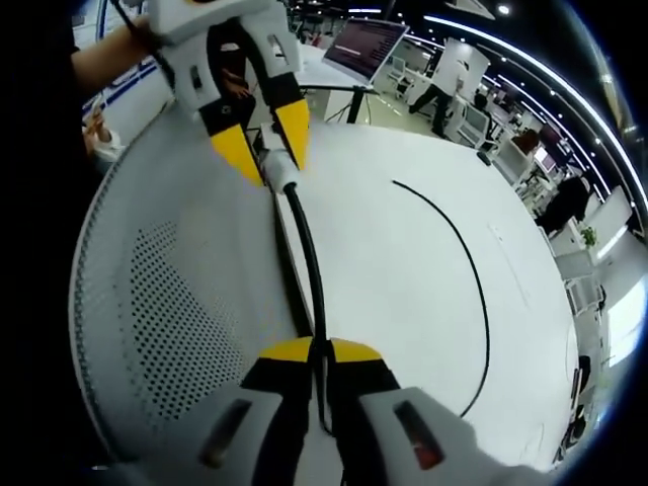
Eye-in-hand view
Prompt: Point 414,95 and the gland @ 275,165: distance? Reply in plain English.
Response: It comes to 486.1 cm.

Prompt: Depth reading at the gland @ 275,165? Reply in plain English.
Response: Close to 12.2 cm.

Prompt: Camera-to-point 455,380 range? Reply in plain English.
Response: Close to 25.0 cm.

Prompt: Which one's further back, point 474,308 or point 185,103? Reply in plain English.
Response: Point 474,308 is the more distant one.

Prompt: distance from camera to point 499,167? Reply in plain English.
Response: Roughly 167.5 cm from the viewpoint.

Prompt: Point 499,167 is how far from point 185,103? Reply in plain English.
Response: Around 272.3 cm.

